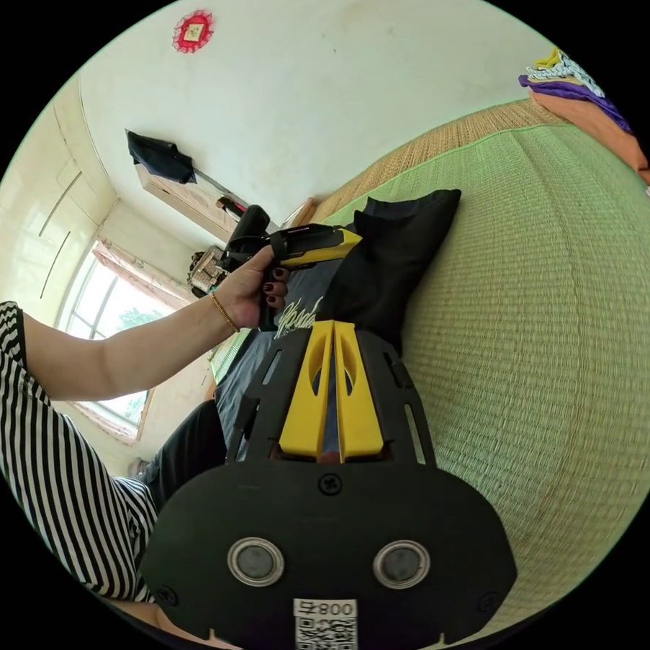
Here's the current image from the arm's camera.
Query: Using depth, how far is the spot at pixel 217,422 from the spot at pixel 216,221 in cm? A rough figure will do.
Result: 239 centimeters.
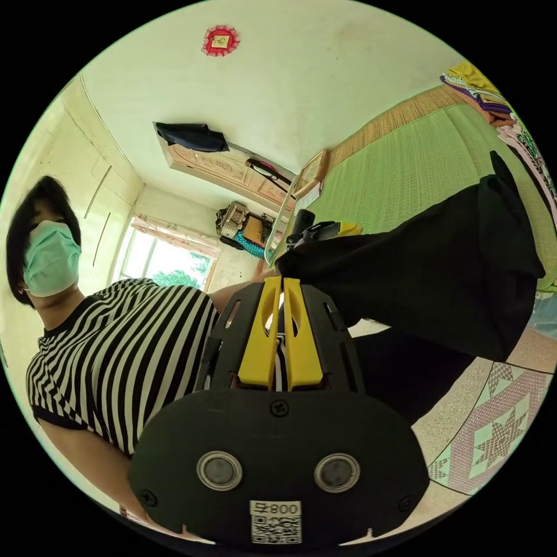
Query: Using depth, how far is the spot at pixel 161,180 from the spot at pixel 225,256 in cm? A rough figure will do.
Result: 234 centimeters.
